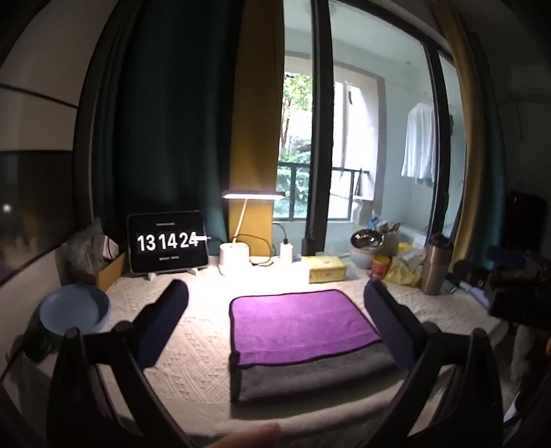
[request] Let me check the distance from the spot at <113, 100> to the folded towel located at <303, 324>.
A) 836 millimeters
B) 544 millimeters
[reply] A
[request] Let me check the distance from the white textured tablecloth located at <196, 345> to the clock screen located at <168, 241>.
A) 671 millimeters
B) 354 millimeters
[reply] B
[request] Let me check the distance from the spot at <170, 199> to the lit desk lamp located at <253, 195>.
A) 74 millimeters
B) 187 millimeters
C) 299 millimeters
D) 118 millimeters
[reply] C
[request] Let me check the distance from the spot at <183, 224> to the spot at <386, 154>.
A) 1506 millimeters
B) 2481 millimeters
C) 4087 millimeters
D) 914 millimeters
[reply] B
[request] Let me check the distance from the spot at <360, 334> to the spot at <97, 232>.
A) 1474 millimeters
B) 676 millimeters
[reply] B
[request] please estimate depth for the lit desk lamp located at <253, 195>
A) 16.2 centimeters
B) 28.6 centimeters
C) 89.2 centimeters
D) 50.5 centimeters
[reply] D
